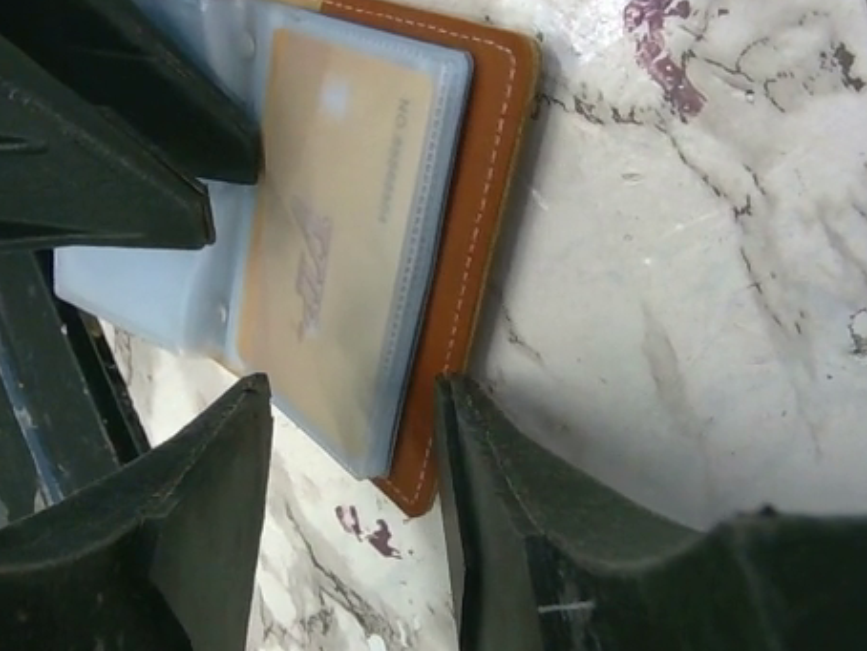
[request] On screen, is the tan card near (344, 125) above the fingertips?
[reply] yes
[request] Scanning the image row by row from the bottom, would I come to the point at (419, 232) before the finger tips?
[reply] no
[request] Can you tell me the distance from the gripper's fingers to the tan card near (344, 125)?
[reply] 54 millimetres
